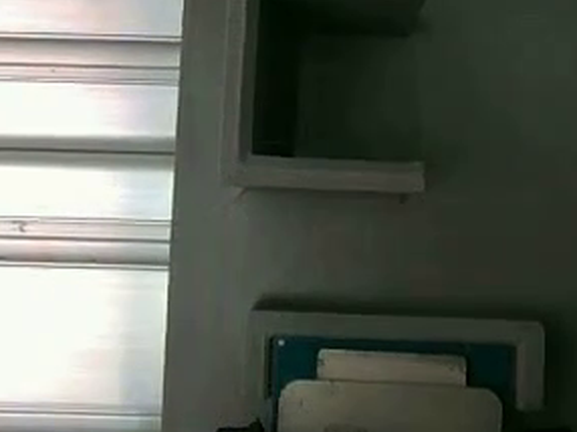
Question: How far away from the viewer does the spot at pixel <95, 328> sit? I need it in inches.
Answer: around 6.9 inches

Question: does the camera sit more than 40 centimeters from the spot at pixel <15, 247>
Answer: no

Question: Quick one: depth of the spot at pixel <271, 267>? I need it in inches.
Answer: around 6.5 inches

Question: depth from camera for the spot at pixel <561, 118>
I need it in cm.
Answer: around 16.2 centimeters

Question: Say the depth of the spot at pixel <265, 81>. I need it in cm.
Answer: around 14.0 centimeters

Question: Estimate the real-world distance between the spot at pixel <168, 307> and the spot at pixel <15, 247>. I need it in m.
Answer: around 0.038 meters

